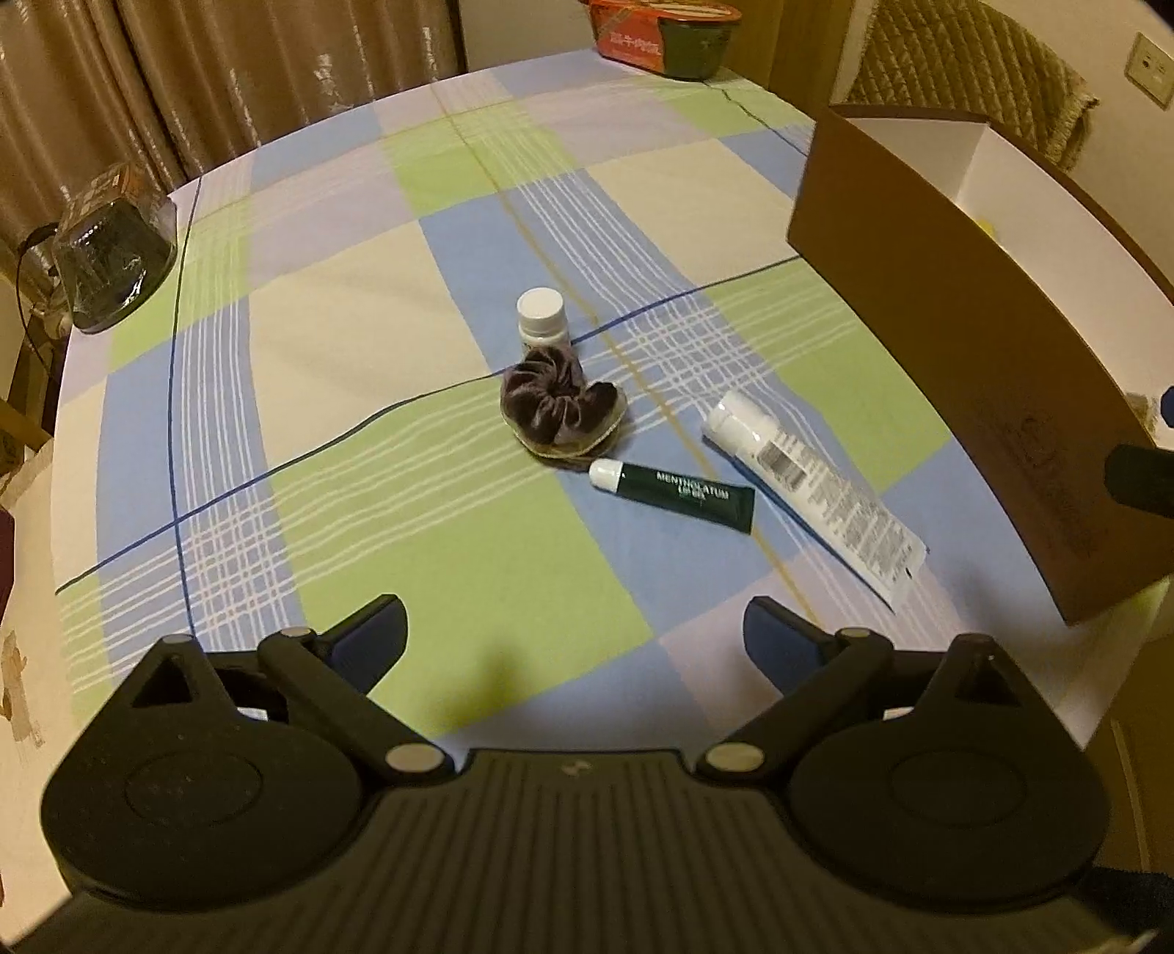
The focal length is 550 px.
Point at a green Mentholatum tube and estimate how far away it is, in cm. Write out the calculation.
Pixel: (673, 496)
Edge pixels: (590, 464), (754, 512)
Size in the image = √((754 - 590)² + (512 - 464)²) = 171 px
Actual size ≈ 8.5 cm
Distance from the camera = focal length × actual size / size in the image = 550 × 8.5 / 171 = 27.3 cm
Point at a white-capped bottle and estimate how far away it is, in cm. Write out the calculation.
Pixel: (542, 317)
Edge pixels: (517, 325), (566, 317)
Size in the image = √((566 - 517)² + (325 - 317)²) = 50 px
Actual size ≈ 2.6 cm
Distance from the camera = focal length × actual size / size in the image = 550 × 2.6 / 50 = 28.6 cm
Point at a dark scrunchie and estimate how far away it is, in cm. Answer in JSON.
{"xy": [561, 406], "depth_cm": 25.7}
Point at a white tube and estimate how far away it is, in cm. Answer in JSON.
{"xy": [810, 489], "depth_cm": 25.0}
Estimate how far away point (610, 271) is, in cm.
35.2
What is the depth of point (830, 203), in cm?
30.6
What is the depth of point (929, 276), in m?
0.255
